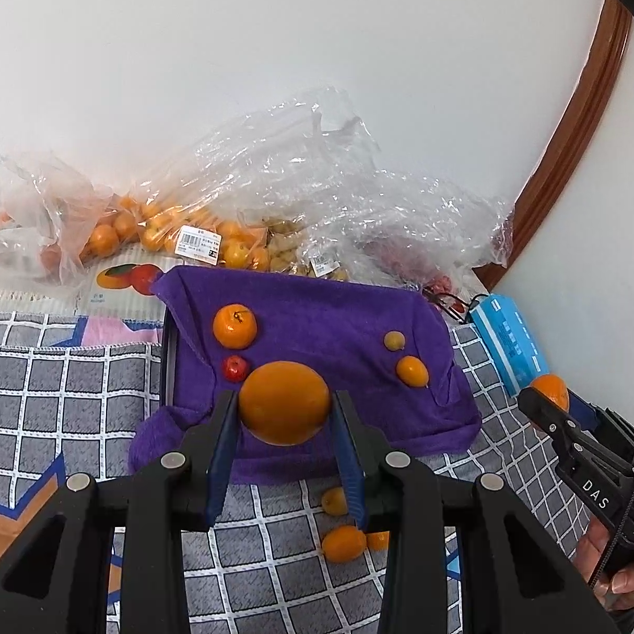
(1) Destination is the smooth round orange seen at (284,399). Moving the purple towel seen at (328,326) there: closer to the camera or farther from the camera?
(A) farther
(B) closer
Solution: B
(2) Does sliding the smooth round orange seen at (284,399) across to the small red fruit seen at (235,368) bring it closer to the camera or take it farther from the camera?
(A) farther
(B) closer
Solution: A
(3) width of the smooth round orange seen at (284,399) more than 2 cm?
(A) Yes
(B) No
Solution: A
